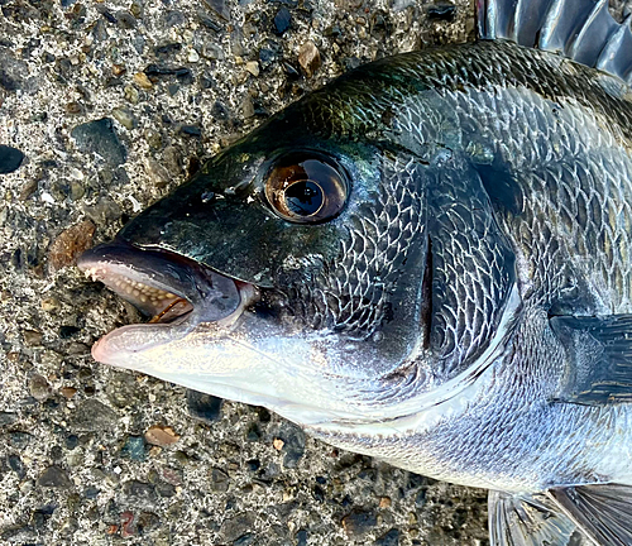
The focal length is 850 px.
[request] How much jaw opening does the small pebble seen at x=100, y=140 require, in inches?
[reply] I'd estimate 0.3 in.
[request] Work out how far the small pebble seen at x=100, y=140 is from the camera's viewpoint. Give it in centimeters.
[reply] It's about 20.1 cm away.
